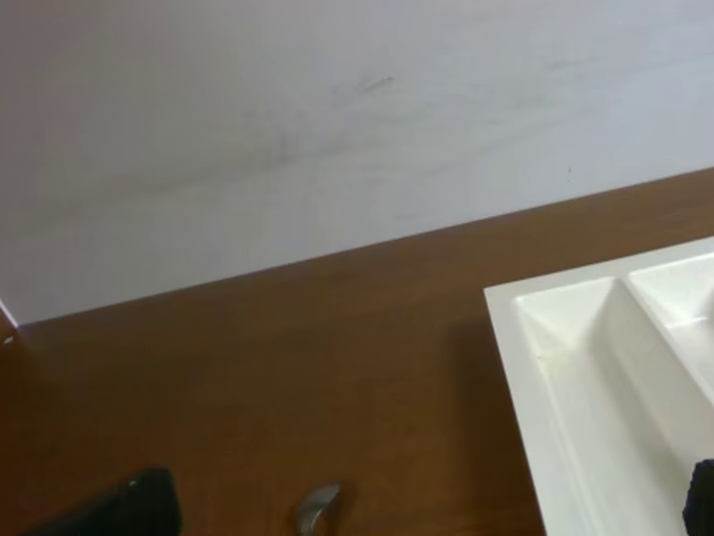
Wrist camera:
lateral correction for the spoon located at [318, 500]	left
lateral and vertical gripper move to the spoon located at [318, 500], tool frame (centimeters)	left: 6.9, then down: 17.2
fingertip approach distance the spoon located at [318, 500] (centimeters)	16.2
